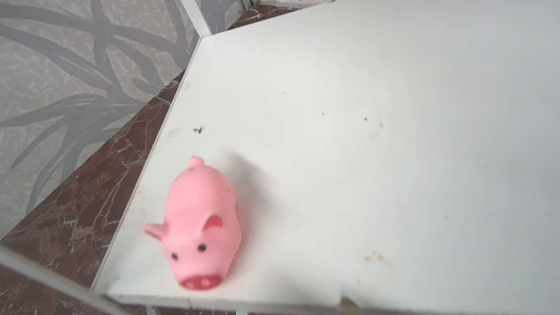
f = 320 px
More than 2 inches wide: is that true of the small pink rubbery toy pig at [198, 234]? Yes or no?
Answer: No
